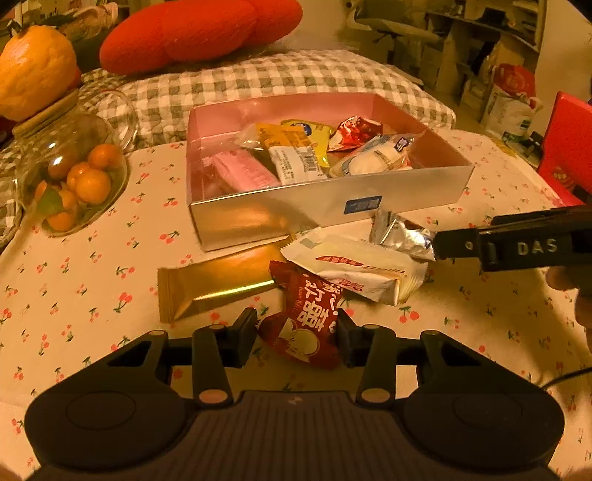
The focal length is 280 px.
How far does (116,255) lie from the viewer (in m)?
0.199

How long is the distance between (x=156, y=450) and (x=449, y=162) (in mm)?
309

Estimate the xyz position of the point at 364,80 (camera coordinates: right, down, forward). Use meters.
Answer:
(0.107, -0.259, 0.348)

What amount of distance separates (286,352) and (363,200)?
0.425ft

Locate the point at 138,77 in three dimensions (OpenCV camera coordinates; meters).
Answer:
(-0.250, -0.280, 0.325)

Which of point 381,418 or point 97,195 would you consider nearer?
point 381,418

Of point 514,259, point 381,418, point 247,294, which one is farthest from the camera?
point 247,294

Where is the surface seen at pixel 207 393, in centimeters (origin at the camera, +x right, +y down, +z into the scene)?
(-2.2, 3.6, 6.0)

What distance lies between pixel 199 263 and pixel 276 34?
1.281ft

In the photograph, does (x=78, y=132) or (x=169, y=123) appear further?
(x=169, y=123)

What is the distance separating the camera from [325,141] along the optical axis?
10.54 inches

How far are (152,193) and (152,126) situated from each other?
0.120 metres

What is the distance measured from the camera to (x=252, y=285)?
17.4cm

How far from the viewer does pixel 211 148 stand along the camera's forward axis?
0.982ft

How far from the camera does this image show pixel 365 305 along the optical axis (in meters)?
0.172

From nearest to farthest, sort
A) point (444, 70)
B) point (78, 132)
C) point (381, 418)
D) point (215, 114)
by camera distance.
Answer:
point (381, 418) < point (78, 132) < point (215, 114) < point (444, 70)

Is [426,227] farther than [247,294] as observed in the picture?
Yes

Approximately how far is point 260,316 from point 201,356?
9.2 centimetres

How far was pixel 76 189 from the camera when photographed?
0.688 ft

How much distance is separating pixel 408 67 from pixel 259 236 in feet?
8.215

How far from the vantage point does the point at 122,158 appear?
0.256 meters

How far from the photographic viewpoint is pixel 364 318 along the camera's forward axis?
0.166 metres

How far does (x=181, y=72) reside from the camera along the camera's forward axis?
31.6 centimetres
